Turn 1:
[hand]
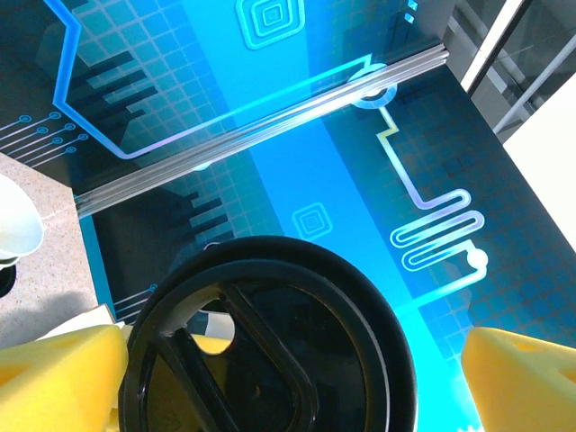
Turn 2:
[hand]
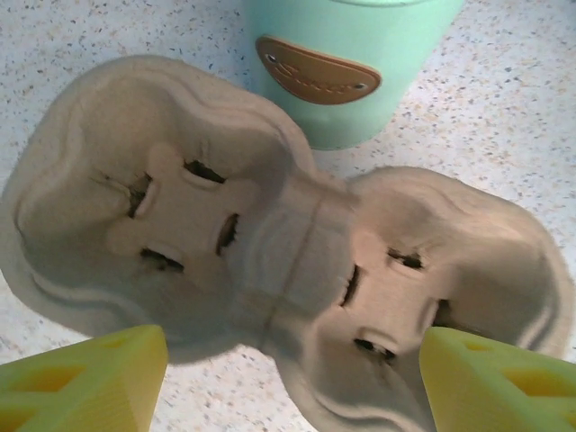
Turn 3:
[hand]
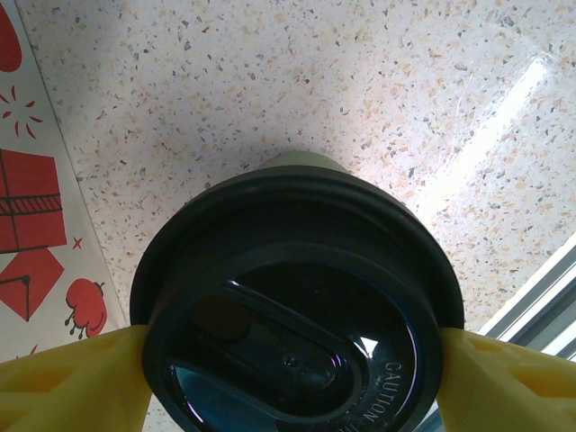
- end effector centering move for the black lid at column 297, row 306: Right 0 centimetres, up 2 centimetres.
